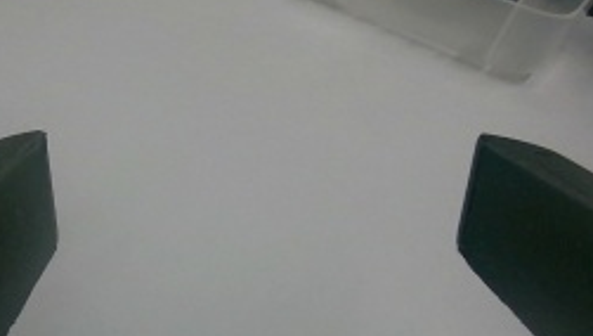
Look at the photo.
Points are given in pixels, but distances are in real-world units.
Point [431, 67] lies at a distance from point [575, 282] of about 32.5 centimeters.
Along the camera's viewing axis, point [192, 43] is 34.4 centimeters out.
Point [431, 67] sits 39.0 centimeters from the camera.
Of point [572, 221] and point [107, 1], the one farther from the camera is point [107, 1].
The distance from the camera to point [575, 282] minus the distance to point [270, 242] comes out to -13.4 centimeters.
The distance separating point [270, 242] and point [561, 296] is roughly 14.2 centimeters.
